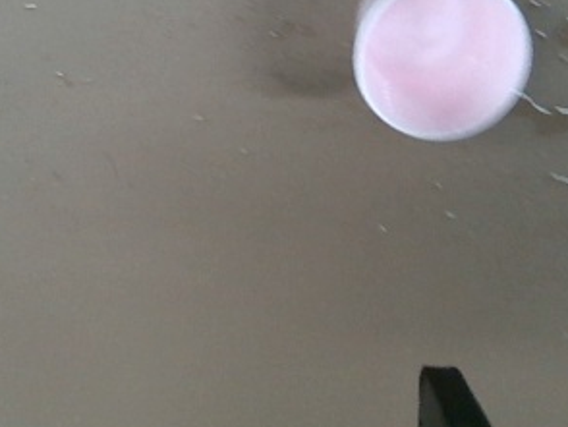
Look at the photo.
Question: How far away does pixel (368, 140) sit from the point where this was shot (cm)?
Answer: 44.0

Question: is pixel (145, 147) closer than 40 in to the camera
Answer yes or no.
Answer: yes

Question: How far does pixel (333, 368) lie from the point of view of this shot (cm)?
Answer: 51.6

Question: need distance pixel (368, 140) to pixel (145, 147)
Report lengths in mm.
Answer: 131

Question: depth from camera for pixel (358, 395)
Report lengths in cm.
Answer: 52.7

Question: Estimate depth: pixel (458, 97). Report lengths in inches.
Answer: 13.9

